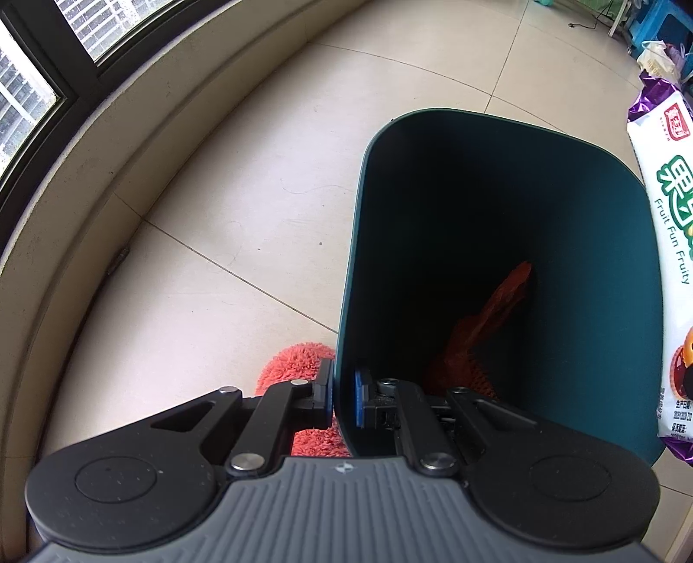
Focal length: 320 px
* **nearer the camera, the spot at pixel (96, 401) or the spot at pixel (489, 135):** The spot at pixel (489, 135)
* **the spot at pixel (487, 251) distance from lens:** 31.2cm
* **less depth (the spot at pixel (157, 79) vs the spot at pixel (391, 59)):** The spot at pixel (157, 79)
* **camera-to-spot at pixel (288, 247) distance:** 46.9cm
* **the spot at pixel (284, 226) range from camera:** 48.0cm
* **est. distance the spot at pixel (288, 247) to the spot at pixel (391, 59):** 51.8cm
